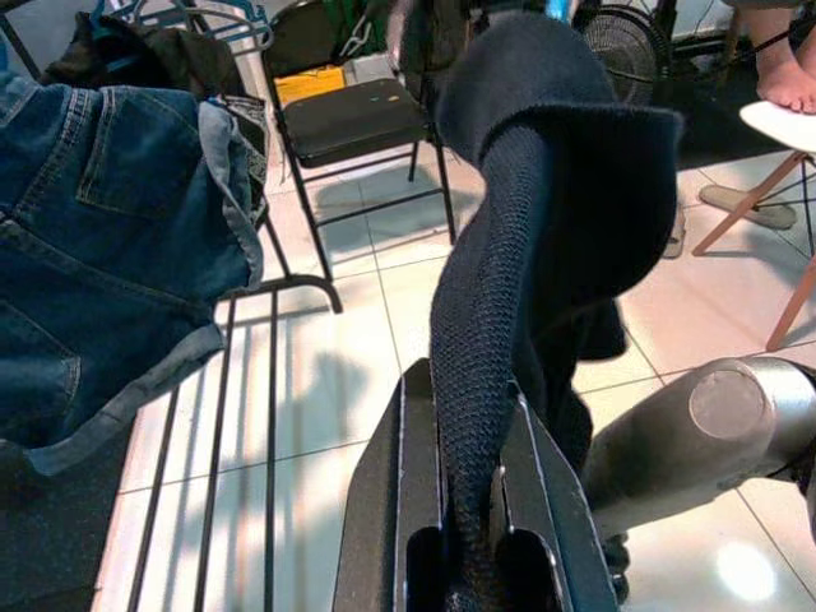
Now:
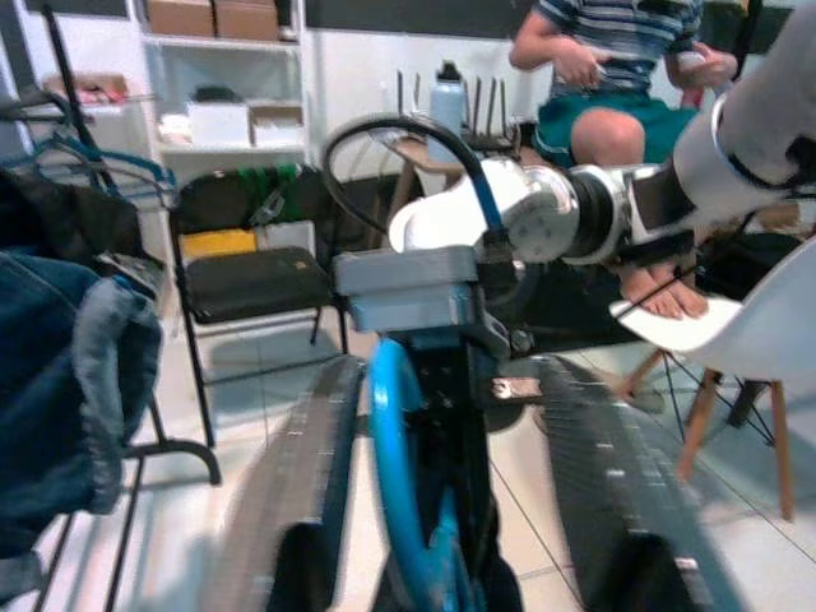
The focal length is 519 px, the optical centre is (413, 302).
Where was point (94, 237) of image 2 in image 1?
[206, 80]
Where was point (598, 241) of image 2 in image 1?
moved
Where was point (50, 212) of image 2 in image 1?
[164, 59]
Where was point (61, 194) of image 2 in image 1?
[171, 39]
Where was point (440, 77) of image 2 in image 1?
out of view
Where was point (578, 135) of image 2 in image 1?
out of view
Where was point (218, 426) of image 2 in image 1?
[333, 263]
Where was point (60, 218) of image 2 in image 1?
[173, 64]
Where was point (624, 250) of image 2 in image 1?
moved
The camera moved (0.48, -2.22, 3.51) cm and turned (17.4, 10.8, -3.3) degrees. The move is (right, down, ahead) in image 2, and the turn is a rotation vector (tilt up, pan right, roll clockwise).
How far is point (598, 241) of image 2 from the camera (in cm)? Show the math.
In image 1: it moved, so can't triangulate
Depth ≈ 36.1 cm
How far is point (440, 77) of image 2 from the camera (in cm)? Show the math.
In image 1: out of view, so can't triangulate
Depth ≈ 129.5 cm
